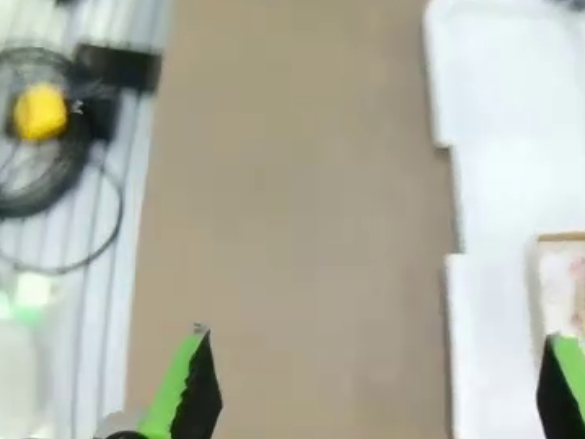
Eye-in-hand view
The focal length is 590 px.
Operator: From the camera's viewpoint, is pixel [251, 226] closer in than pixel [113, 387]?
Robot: yes
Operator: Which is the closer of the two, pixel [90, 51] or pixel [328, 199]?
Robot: pixel [328, 199]
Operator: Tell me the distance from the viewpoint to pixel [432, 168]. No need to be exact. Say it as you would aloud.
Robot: fifty centimetres
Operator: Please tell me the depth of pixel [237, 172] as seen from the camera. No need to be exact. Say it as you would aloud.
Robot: fifty-one centimetres
